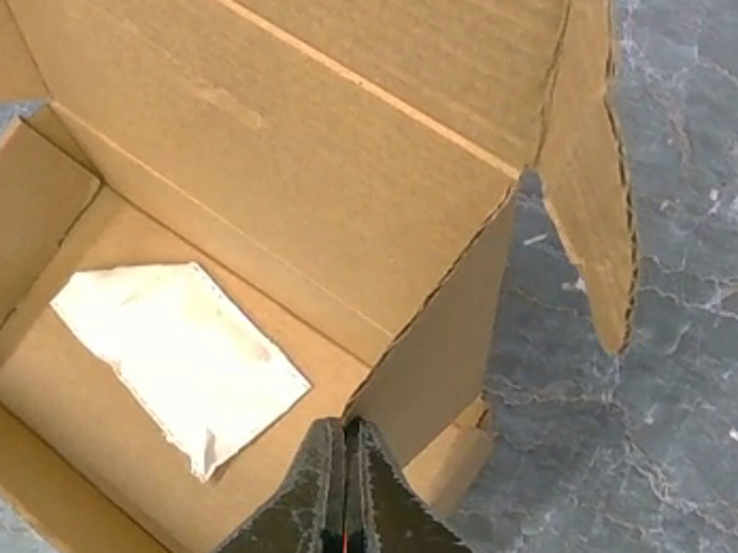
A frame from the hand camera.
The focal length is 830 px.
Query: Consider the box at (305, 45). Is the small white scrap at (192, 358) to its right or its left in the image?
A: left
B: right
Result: A
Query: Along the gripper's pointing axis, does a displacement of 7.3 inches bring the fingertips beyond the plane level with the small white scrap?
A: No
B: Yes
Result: B
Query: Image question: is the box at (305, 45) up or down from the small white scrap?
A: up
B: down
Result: A
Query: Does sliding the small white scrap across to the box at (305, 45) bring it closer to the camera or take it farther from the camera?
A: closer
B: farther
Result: A
